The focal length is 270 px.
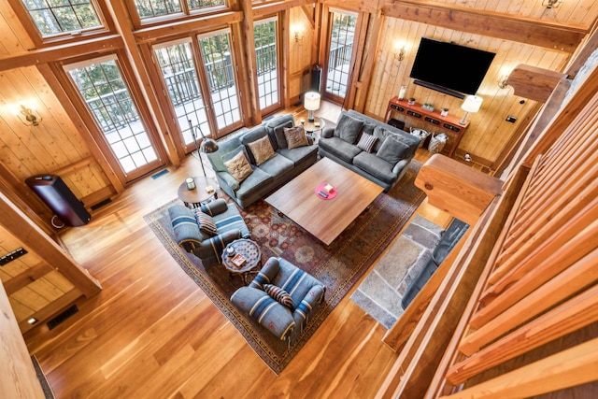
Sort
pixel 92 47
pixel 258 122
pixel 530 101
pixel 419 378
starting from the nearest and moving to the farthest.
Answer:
pixel 419 378, pixel 92 47, pixel 530 101, pixel 258 122

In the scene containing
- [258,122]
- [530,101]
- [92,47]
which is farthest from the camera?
[258,122]

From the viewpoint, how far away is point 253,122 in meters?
6.28

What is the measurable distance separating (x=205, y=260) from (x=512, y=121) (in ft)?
17.9

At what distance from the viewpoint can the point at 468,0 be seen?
14.3ft

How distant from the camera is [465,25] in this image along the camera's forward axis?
4.43 m

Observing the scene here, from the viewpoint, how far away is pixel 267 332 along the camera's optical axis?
10.4 feet

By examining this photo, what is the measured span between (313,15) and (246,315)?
6.24 meters

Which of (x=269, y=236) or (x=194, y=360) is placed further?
(x=269, y=236)

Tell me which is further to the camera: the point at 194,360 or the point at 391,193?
the point at 391,193

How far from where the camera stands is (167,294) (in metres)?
3.46

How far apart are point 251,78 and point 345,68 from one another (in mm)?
2337

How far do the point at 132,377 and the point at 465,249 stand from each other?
132 inches

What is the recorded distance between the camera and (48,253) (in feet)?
9.34

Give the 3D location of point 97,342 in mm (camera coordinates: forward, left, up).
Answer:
(3062, 2250, -1598)

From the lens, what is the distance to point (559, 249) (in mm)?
535

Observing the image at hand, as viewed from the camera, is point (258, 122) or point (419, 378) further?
point (258, 122)

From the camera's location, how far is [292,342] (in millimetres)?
3027

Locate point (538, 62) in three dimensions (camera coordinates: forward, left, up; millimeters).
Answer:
(4199, -3672, 2105)

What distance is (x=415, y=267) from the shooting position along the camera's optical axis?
12.4 feet

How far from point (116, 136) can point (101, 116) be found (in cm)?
38

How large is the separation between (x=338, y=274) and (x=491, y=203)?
2657mm

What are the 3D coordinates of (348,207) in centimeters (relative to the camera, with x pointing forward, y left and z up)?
(400, -73, -12)
